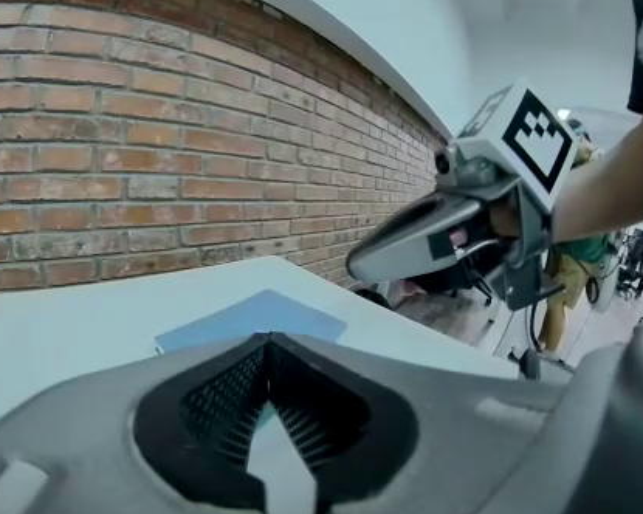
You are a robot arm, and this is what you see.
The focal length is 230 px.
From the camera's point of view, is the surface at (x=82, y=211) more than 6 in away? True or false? true
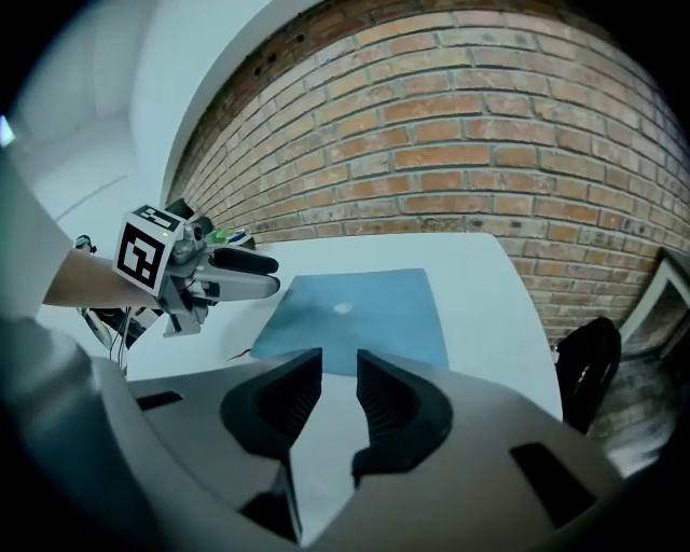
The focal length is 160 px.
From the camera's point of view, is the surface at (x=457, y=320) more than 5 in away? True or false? true
